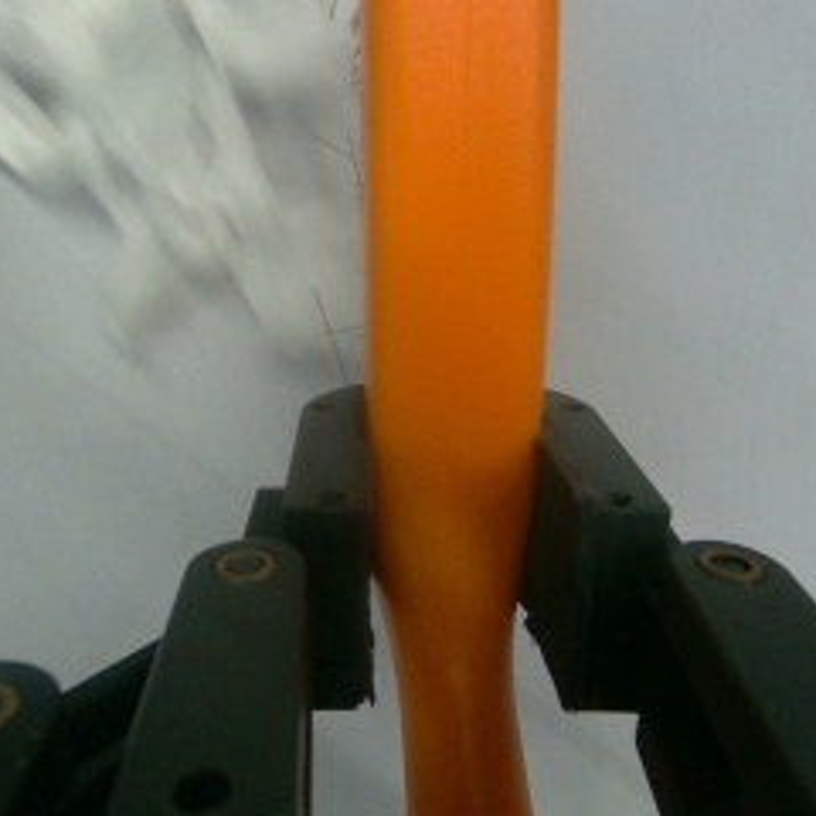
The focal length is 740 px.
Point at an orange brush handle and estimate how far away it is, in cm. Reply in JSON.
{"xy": [460, 76], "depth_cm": 8.1}
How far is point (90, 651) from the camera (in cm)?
18.7
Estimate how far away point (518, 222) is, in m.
0.084
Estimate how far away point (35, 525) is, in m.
0.191
